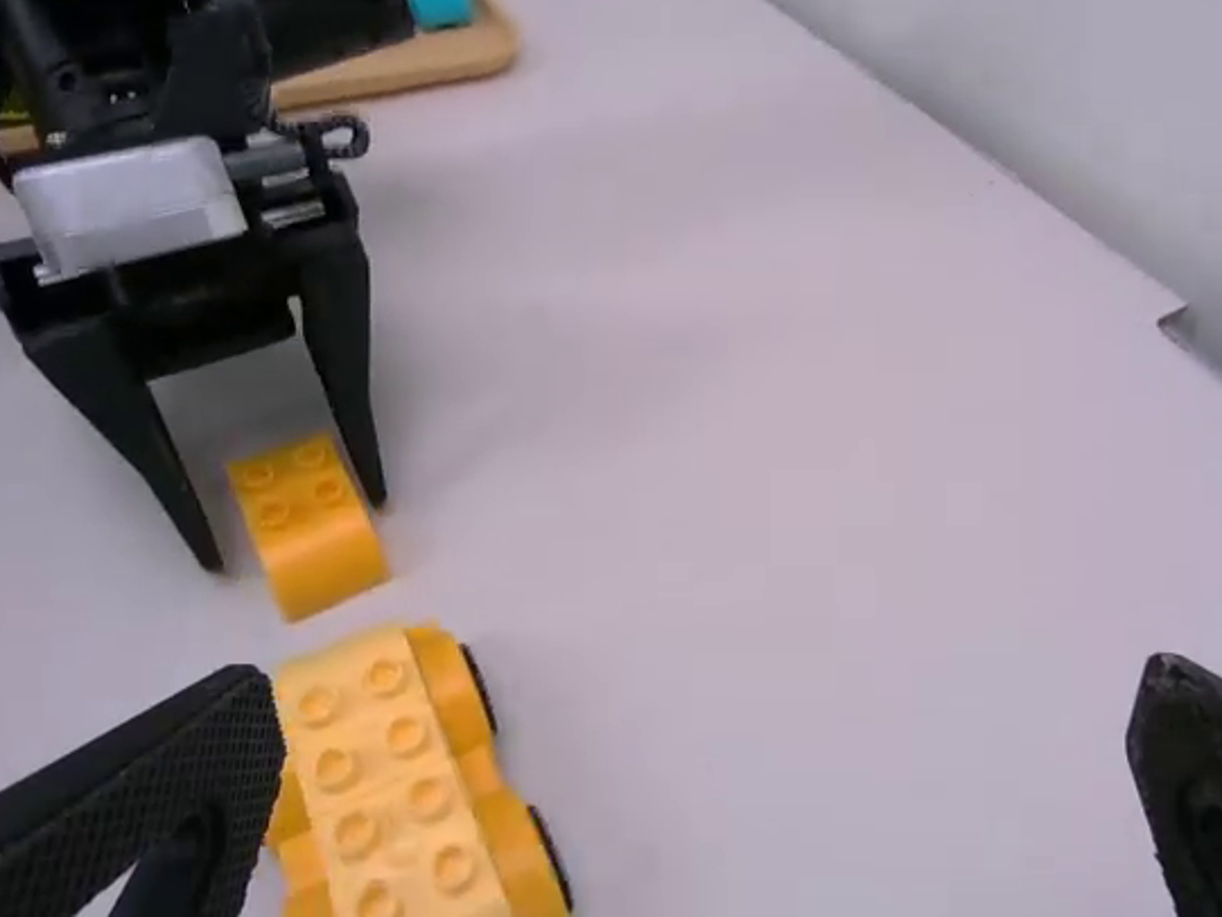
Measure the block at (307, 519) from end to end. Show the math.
Real size ≈ 5.2 cm
Edges: (281, 450), (339, 602)
Size in pixels = √((339 - 281)² + (602 - 450)²) = 163 px
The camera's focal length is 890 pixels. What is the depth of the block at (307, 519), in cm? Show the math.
Distance = focal length × real size / size in pixels = 890 × 5.2 / 163 = 28.4 cm
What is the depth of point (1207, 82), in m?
0.41
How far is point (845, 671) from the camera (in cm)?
26.9
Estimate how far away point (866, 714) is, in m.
0.26
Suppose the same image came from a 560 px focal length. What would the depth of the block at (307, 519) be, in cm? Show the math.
Distance = focal length × real size / size in pixels = 560 × 5.2 / 163 = 17.9 cm
